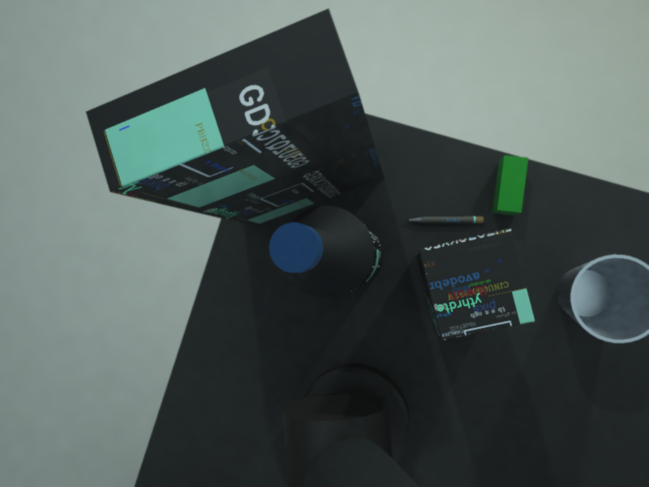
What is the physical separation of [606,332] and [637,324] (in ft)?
0.090

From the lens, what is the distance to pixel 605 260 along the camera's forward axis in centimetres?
47.8

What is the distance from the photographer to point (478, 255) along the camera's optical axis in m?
0.380

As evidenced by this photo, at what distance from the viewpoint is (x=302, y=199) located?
0.557m

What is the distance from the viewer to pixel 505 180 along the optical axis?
54.0cm

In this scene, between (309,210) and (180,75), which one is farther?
(309,210)

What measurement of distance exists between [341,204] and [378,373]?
7.87 inches

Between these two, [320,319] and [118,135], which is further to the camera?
[320,319]

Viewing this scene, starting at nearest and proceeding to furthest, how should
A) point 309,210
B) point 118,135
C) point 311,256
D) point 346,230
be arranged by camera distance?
point 311,256
point 118,135
point 346,230
point 309,210

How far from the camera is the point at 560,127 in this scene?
1451 millimetres

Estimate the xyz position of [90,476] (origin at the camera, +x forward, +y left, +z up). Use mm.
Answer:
(1651, 764, -762)

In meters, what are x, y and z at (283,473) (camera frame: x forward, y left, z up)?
(0.601, 0.049, -0.274)

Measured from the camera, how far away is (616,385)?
0.545 m

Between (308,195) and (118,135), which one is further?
(308,195)

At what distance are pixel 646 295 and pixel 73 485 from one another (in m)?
1.796

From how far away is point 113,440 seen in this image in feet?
5.389

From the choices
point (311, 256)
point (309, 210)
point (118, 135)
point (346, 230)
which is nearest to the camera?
point (311, 256)

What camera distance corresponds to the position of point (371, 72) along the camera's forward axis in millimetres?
1549

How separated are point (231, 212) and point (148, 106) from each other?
0.626 feet

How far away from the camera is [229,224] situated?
62.5 cm

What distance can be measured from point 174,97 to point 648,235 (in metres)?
0.505

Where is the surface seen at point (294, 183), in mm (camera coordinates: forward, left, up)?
(473, 28, 56)
